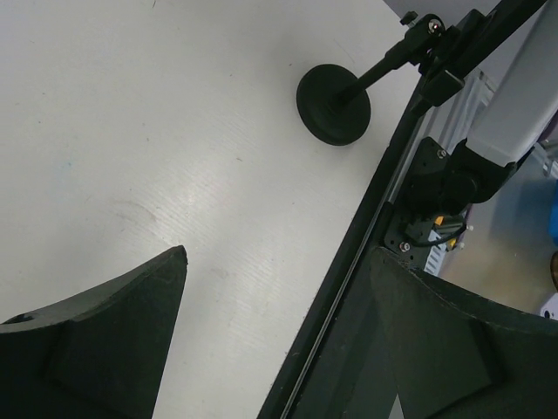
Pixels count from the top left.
Input: So is the spot at (376, 72) further from the camera than 30 cm, would you say?
Output: yes
Input: Does the spot at (411, 158) lie farther from the camera than the spot at (364, 78)?
Output: yes
Input: How far is the spot at (404, 385) from where the picture was taken?
Output: 10.9 cm
Input: Camera-to-spot at (209, 277) range?
Output: 36.7 cm
Input: Is the spot at (248, 269) nearer the camera than the spot at (393, 286) is?
Output: no
